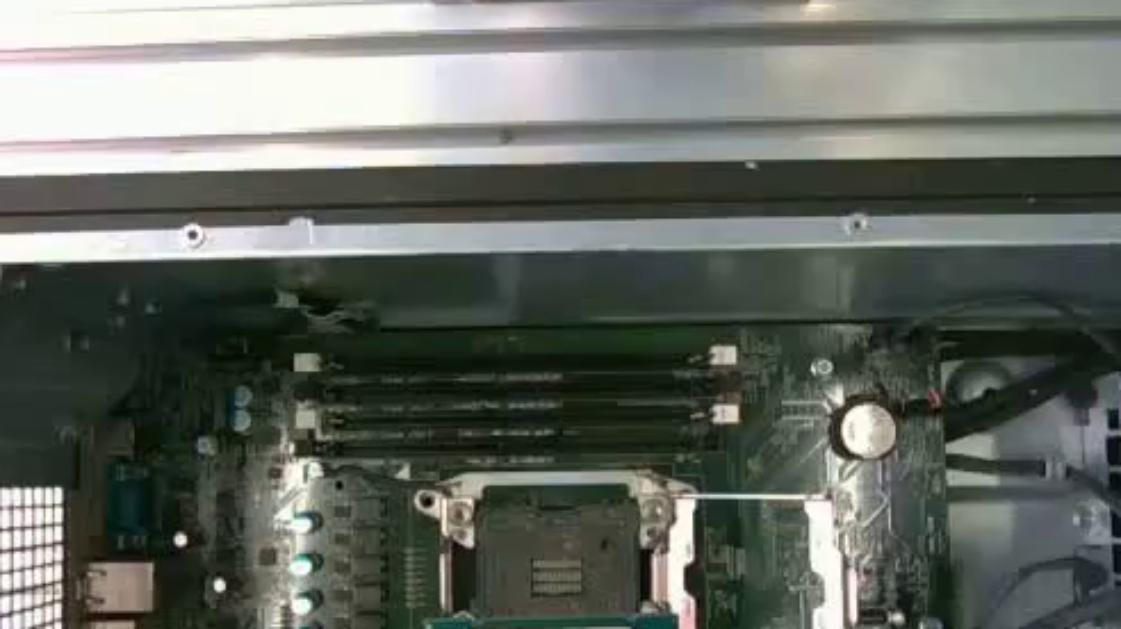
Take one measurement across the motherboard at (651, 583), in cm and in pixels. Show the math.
Physical span: about 28.2 cm
Endpoints: (155, 582), (948, 585)
Span in the image = sqrt((948 - 155)^2 + (585 - 582)^2) = 793 px
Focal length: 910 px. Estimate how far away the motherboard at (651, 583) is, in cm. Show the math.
Distance from the camera = focal length * physical span / span in the image = 910 * 28.2 / 793 = 32.4 cm
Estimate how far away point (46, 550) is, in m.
0.285
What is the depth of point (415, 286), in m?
0.285
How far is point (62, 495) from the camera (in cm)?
29.7
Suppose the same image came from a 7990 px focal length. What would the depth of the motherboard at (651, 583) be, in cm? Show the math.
Distance from the camera = focal length * physical span / span in the image = 7990 * 28.2 / 793 = 284.1 cm
